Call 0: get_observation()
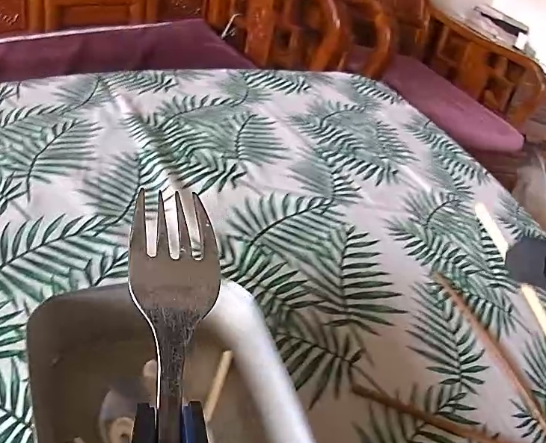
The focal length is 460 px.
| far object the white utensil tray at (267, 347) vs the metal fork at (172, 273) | the white utensil tray |
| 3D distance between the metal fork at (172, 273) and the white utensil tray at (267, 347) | 10.9 centimetres |
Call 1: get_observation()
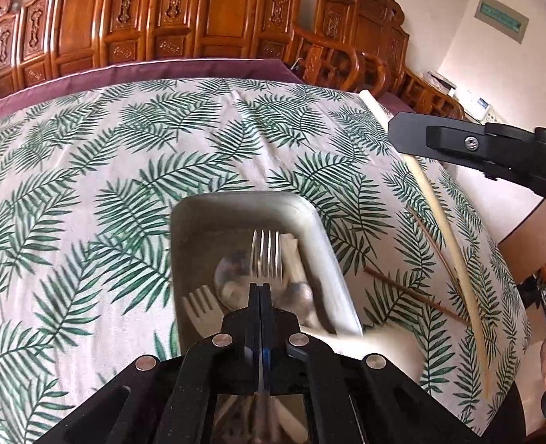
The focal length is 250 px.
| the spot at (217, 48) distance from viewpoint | 90.5 centimetres |
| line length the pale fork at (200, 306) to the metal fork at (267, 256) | 7.2 centimetres |
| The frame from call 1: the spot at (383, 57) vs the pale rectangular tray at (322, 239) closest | the pale rectangular tray at (322, 239) |
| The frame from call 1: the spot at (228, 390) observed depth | 6.5 centimetres |
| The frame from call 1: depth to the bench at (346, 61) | 70.5 centimetres |
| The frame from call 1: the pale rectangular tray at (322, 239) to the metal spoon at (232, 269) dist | 7.9 centimetres |
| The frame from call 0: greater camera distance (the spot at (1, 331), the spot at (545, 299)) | the spot at (545, 299) |
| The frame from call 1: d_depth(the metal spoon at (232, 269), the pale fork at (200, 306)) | 2.9 centimetres |
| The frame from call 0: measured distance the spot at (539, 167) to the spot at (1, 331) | 195.4 centimetres |
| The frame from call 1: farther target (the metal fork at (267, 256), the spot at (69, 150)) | the spot at (69, 150) |
